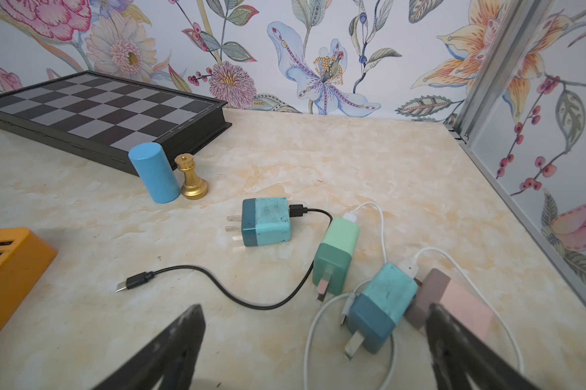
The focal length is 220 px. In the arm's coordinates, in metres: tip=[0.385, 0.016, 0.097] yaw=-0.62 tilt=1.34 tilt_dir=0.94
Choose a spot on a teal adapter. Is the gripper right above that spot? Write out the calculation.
Teal adapter: at (378, 308)
Where the gripper would land: (308, 378)
Offset right in the picture ≈ 0.042 m
Offset up in the picture ≈ 0.025 m
Picture right, in the arm's axes = (cos(yaw), sin(yaw)) = (cos(-0.62), sin(-0.62)) = (0.814, -0.581)
Picture up, in the arm's axes = (-sin(yaw), cos(yaw)) = (0.581, 0.814)
Move = offset right × picture right + offset up × picture up = 0.042 × (0.814, -0.581) + 0.025 × (0.581, 0.814) = (0.049, -0.004) m
Target = tip + move = (0.385, 0.016) + (0.049, -0.004) = (0.434, 0.012) m
Distance to move = √(0.049² + (-0.004)²) = 0.049 m
Lined up (within 0.02 m)? 0.049 ≥ 0.02, so no
